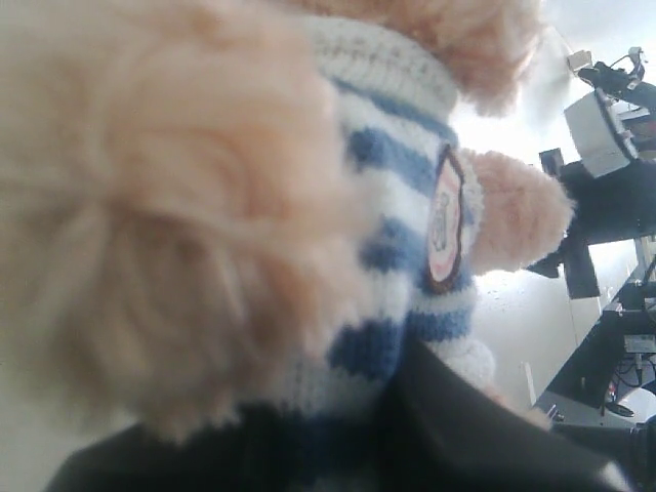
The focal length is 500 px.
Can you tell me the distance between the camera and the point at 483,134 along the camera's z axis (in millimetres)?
633

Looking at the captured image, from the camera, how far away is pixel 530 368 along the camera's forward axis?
62.2cm

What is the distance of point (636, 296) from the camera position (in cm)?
120.2

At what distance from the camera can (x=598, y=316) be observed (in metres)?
0.971
